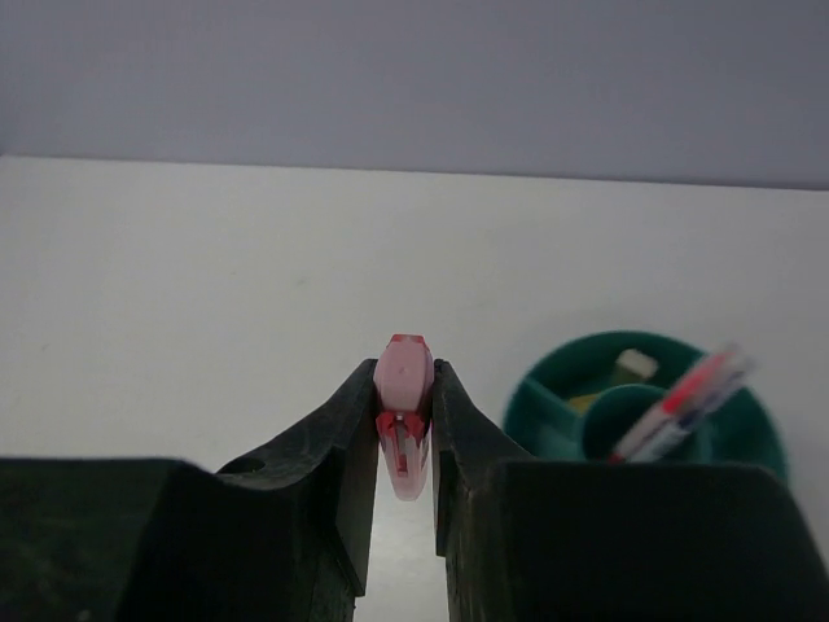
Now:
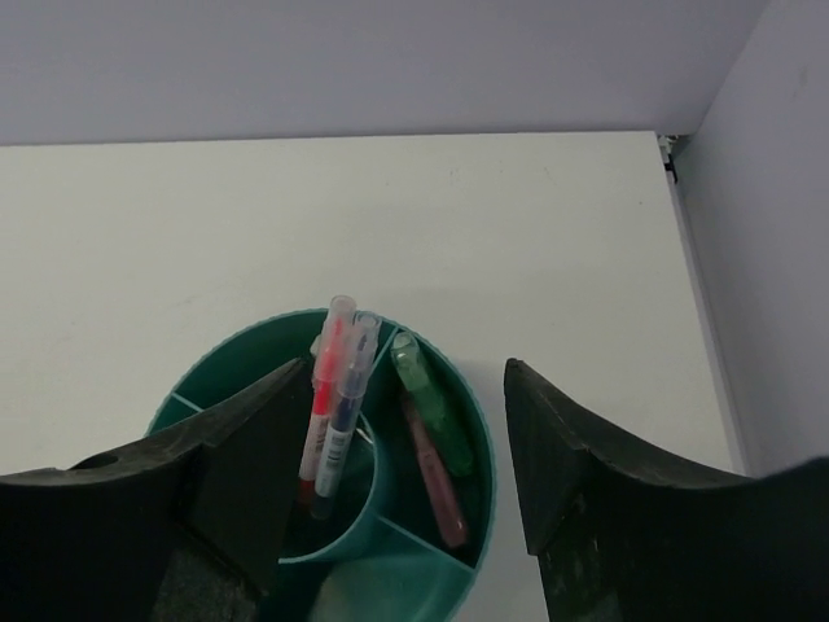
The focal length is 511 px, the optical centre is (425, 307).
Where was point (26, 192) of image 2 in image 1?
[365, 199]
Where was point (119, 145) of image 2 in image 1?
[433, 168]
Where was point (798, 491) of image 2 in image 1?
on the gripper
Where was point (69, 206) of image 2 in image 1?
[396, 213]
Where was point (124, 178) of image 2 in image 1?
[439, 195]
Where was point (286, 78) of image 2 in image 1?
[594, 129]
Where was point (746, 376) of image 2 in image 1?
out of view
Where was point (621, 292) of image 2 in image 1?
out of view
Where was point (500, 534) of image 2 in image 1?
hidden
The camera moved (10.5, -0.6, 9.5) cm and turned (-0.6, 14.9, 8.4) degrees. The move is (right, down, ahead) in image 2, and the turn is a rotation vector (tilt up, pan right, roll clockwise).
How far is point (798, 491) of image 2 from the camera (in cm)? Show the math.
Match in image 1: it moves with the camera, so can't triangulate
Depth: about 3.9 cm
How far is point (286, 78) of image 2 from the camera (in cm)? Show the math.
Match in image 1: (594, 129)
Lens distortion: small
With the camera's turn undone = (594, 129) rotated by (0.6, -14.9, -8.4) degrees = (430, 118)
Shift in x = 430 - 286 = 144 px
Pixels from centre = 430 - 425 = 5 px
Depth = (focal length * move right - pixels from centre * move ahead) / shift = (511 * 10.5 - 5 * 9.5) / 144 = (5365.5 - 47.5) / 144 = 5318 / 144 = 36.9 cm
